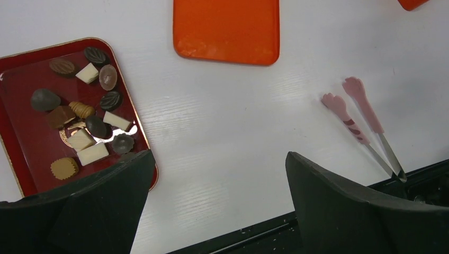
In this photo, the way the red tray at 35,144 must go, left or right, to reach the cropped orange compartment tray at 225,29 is right.
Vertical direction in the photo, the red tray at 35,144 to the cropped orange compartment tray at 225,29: up.
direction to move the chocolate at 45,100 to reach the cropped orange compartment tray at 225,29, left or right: right
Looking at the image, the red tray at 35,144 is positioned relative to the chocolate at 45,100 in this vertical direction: down.
